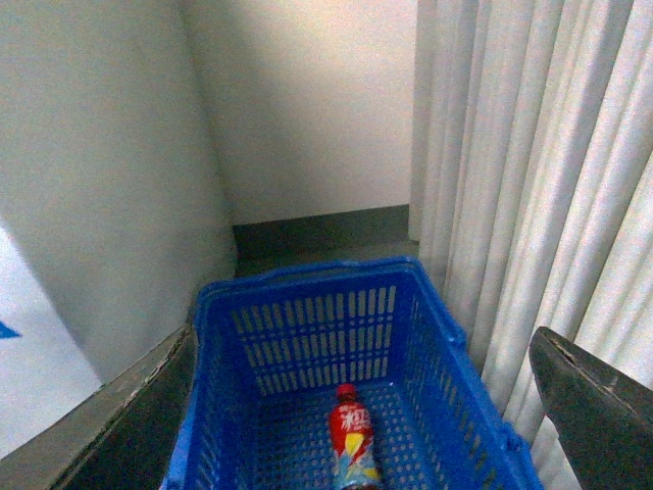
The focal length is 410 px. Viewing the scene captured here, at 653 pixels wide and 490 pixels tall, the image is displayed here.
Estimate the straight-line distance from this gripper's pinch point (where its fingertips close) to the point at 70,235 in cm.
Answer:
29.8

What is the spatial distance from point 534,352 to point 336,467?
575 mm

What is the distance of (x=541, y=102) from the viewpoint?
386 mm

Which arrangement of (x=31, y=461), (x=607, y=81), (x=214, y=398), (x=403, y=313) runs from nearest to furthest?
(x=31, y=461) < (x=607, y=81) < (x=214, y=398) < (x=403, y=313)

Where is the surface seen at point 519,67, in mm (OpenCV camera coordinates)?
(196, -185, 408)

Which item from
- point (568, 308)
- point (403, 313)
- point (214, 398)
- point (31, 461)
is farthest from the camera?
point (403, 313)

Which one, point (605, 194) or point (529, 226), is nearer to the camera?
point (605, 194)

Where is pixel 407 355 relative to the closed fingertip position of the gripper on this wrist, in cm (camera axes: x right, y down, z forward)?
(12.1, 14.6, 54.6)

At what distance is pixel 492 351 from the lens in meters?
0.538

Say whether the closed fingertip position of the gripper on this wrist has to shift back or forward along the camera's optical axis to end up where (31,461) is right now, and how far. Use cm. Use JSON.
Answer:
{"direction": "back", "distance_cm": 4.0}

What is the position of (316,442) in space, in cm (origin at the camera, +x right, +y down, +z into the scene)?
(-1.6, 29.9, 62.8)

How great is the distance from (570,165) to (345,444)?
47.1cm

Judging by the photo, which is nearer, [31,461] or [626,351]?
[31,461]

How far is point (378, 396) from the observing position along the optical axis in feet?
2.232

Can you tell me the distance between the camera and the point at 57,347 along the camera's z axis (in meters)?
0.317

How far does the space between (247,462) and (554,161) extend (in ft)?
1.825

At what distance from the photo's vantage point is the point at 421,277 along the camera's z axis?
566 millimetres

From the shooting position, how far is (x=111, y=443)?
0.068m

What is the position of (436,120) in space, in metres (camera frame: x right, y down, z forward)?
(0.169, -0.199, 0.627)

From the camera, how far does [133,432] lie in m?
0.074

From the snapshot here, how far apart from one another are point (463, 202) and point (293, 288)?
278 mm

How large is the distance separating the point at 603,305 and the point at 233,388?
1.566 ft

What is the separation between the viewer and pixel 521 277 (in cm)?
44.0

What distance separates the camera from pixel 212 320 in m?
0.556

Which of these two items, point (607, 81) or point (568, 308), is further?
point (568, 308)

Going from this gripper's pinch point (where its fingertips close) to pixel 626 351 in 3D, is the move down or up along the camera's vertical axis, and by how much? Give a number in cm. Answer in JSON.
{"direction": "down", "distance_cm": 5.9}

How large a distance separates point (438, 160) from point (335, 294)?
0.279m
